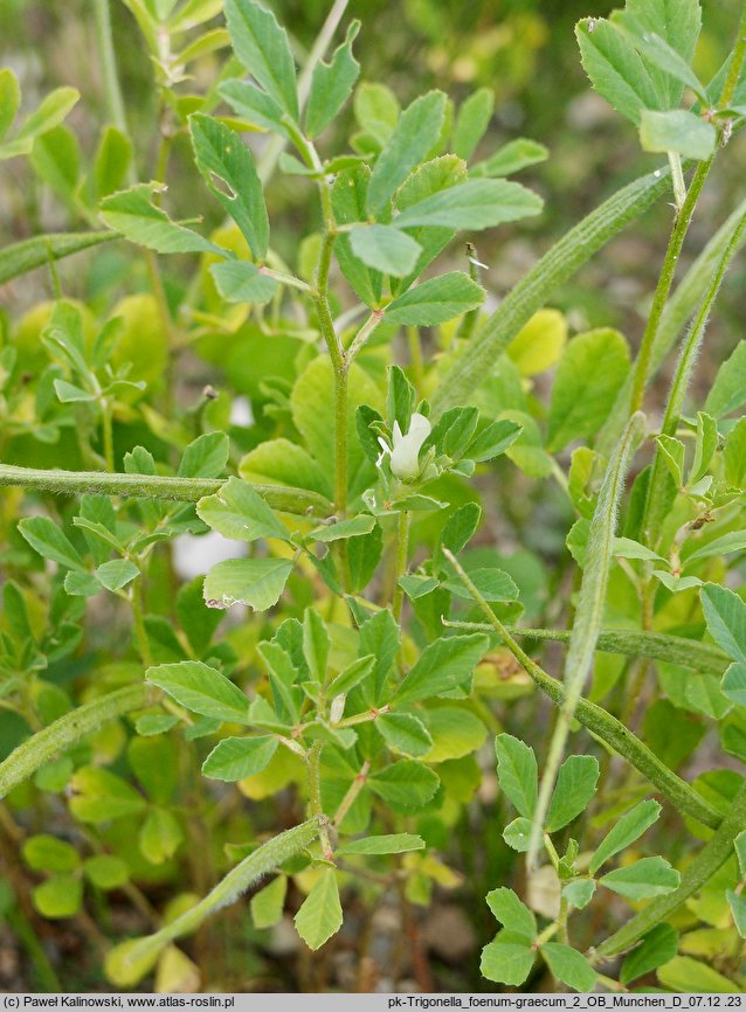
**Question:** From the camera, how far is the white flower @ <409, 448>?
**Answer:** 32.4 centimetres from the camera.

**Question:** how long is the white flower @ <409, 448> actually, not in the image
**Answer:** Approximately 1.4 centimetres.

